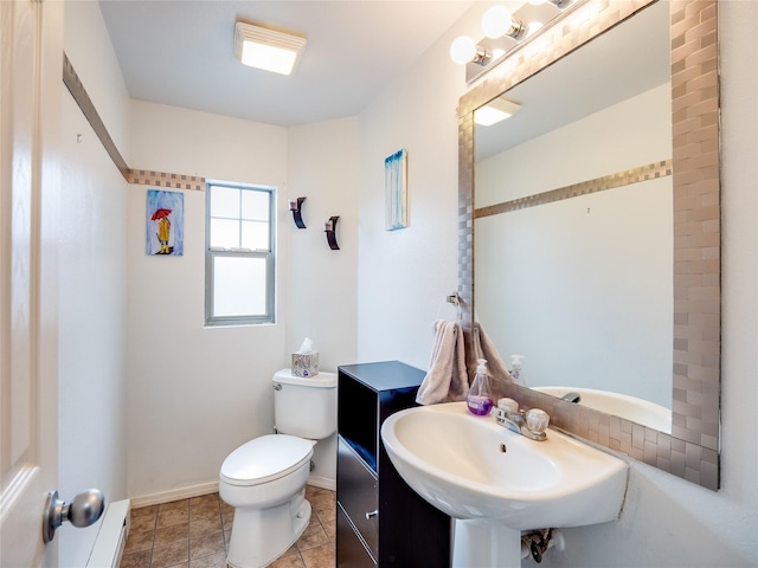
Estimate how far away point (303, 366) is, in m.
2.312
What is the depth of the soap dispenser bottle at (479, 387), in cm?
122.3
